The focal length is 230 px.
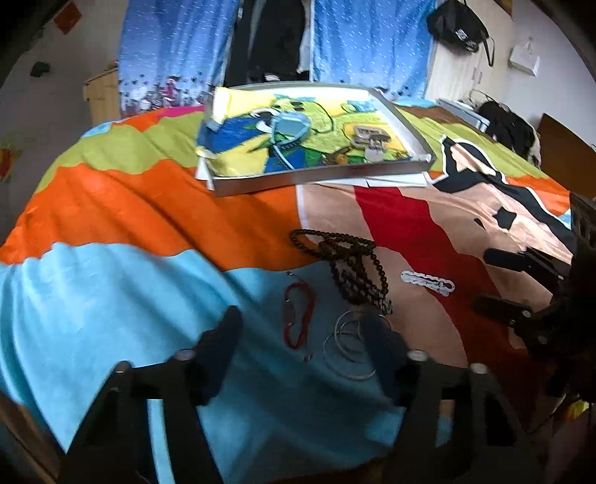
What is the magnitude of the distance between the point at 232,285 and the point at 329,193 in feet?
0.61

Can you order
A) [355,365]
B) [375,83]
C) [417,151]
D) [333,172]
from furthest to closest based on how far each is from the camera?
[375,83], [417,151], [333,172], [355,365]

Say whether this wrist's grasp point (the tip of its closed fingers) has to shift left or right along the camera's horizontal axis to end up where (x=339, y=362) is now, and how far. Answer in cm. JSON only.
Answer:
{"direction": "right", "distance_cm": 2.9}

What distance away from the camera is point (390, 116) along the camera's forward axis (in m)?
0.38

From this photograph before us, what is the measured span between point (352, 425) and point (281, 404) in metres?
0.05

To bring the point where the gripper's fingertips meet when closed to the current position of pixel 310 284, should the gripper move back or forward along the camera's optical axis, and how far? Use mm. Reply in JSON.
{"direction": "forward", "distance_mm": 60}

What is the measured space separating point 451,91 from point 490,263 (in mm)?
1443

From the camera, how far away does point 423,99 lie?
2.105 feet

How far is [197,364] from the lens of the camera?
0.223 feet

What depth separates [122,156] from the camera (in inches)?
11.27

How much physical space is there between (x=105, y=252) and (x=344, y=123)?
1.331ft

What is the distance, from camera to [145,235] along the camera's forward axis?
19.4 centimetres

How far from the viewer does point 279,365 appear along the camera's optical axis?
5.54 inches

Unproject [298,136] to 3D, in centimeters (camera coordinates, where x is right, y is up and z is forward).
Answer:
(-0.1, 15.9, 29.0)

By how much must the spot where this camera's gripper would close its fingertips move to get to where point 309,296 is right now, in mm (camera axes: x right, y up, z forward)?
(9, -3, 53)

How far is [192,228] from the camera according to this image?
0.691 feet

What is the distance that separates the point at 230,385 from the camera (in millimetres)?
119

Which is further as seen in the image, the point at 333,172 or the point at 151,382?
the point at 333,172

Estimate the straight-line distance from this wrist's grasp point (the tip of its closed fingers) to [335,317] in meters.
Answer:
0.06

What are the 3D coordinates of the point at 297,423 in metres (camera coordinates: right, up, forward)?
(-0.001, -0.106, 0.111)

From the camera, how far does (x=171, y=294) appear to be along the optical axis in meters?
0.15

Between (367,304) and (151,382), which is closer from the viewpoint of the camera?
(151,382)

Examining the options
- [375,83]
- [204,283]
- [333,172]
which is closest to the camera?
[204,283]

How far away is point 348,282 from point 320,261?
33 mm

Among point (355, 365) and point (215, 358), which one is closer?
point (215, 358)

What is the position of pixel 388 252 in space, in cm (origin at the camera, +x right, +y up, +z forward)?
(9.4, -0.2, 22.9)

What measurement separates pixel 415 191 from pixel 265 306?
306 millimetres
